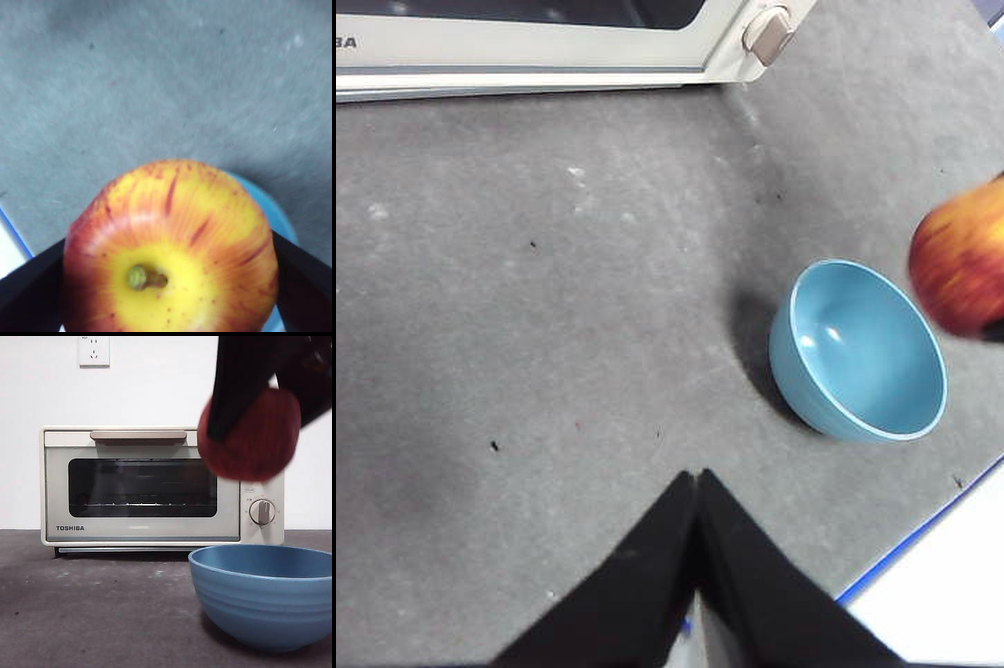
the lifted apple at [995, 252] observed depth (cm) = 22.3
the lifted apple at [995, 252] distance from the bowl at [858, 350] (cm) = 22.4
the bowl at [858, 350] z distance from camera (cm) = 44.3
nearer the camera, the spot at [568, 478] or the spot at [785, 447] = spot at [568, 478]
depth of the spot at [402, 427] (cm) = 29.5
